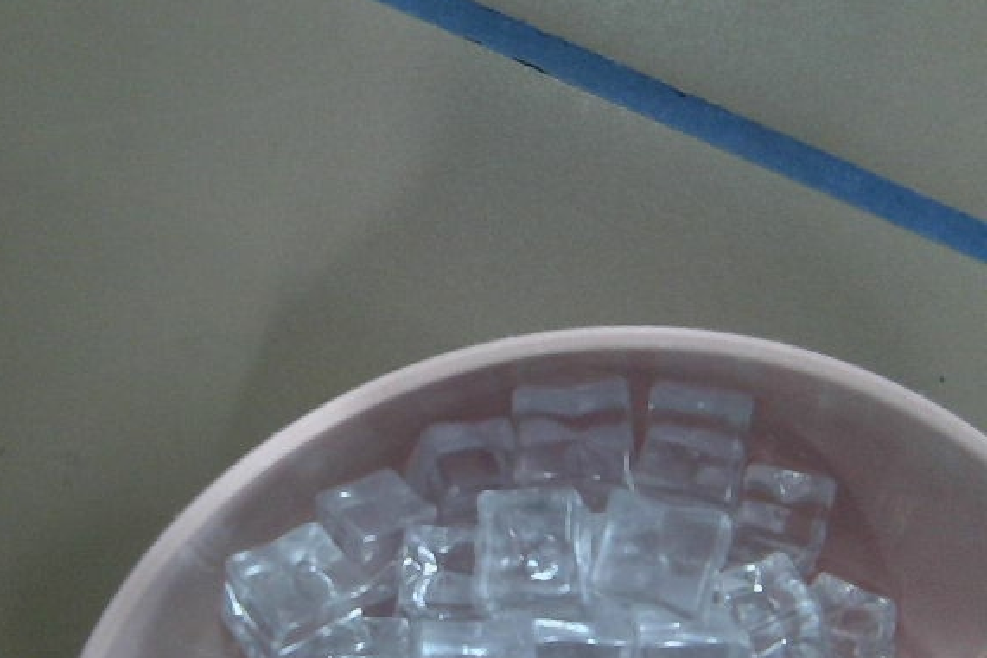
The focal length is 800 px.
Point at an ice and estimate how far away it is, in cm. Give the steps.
Position in the image: (662, 551)
Endpoints: (598, 542), (719, 566)
Size in the image = sqrt((719 - 598)**2 + (566 - 542)**2) = 123 px
Actual size ~ 2.7 cm
Distance from the camera = focal length * actual size / size in the image = 800 * 2.7 / 123 = 17.6 cm
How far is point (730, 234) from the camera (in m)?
0.220
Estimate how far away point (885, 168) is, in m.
0.218
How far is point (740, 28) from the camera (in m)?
0.215
